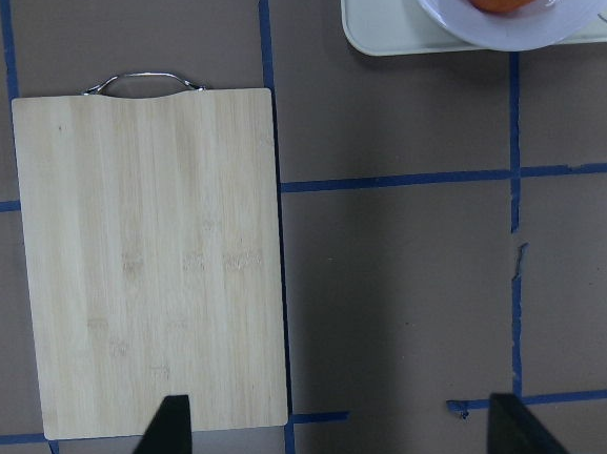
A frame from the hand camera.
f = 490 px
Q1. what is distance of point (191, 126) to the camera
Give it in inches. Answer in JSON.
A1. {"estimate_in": 18.3}

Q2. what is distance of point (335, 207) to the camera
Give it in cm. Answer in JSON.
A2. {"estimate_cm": 48.3}

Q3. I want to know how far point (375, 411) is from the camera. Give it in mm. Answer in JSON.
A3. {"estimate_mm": 504}

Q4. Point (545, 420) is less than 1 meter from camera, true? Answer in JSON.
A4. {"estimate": true}

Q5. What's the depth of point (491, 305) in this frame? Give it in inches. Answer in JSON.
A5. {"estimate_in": 19.6}

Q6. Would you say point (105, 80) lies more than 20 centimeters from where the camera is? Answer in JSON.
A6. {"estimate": true}

